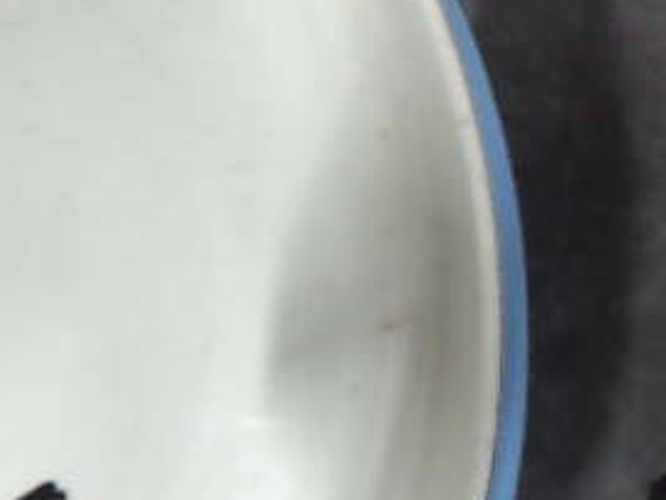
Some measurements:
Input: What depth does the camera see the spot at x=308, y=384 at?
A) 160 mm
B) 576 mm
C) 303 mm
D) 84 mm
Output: A)
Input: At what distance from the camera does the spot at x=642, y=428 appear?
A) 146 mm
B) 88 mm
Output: A)
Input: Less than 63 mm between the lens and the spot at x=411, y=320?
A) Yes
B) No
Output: B)
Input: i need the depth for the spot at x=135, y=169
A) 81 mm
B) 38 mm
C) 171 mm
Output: C)
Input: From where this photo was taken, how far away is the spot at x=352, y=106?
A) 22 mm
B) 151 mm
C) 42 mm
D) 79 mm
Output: B)
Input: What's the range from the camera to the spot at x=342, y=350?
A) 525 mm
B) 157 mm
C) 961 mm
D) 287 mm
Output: B)
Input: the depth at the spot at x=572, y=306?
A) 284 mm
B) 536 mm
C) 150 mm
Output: C)
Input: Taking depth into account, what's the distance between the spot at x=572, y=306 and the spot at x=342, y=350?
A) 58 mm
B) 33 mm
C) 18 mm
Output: B)
